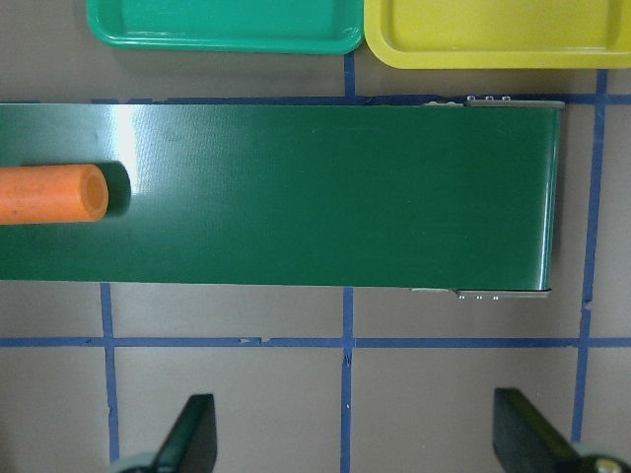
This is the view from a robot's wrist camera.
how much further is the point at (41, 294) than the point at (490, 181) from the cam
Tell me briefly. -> The point at (41, 294) is farther by 93 mm.
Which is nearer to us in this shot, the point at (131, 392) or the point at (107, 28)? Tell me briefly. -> The point at (107, 28) is in front.
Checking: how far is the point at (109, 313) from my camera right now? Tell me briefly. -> It's roughly 470 mm from the lens.
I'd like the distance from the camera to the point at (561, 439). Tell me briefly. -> 114 mm, roughly.
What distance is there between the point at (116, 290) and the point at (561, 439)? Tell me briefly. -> Roughly 441 mm in a straight line.
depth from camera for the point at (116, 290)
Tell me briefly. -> 466 mm from the camera.
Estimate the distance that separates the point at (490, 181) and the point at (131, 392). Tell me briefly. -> 411 mm
